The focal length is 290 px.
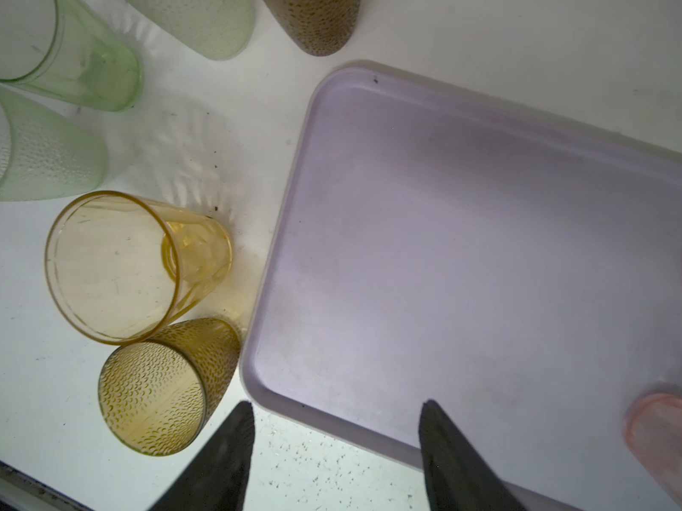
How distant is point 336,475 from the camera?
0.26 meters

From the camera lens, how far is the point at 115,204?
0.17 metres

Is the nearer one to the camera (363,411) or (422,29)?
(422,29)

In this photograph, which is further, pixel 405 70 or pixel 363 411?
pixel 363 411

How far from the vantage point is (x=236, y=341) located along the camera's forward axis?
246mm

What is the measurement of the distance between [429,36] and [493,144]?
9.1 centimetres

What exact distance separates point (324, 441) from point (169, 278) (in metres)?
0.19

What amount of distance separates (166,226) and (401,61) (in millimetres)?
200

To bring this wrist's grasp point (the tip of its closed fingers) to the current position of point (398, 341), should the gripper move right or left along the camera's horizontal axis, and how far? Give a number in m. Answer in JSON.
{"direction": "right", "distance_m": 0.050}

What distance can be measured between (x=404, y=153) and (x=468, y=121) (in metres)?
0.05

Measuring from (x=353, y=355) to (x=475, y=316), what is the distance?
10.3cm

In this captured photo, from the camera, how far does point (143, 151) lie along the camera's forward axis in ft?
0.81

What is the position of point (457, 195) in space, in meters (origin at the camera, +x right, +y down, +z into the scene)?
(0.090, -0.044, 0.224)

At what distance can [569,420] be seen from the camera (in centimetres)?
23.4

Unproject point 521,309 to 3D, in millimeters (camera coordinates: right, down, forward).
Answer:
(142, 40, 228)

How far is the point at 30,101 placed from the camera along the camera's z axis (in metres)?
0.19

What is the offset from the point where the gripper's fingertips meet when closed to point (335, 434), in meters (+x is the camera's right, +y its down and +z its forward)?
(-0.002, 0.092, 0.150)

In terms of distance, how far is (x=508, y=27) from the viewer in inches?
8.31

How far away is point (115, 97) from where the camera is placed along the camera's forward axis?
0.22m

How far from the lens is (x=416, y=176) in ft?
0.74

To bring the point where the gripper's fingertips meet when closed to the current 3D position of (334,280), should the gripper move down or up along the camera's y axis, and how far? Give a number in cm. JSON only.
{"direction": "up", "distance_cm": 2.9}

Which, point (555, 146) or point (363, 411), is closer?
point (555, 146)

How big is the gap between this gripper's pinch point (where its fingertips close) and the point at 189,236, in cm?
13.9

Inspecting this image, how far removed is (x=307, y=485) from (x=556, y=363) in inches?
9.28

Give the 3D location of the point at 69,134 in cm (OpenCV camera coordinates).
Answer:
(-20.3, -8.5, 21.0)
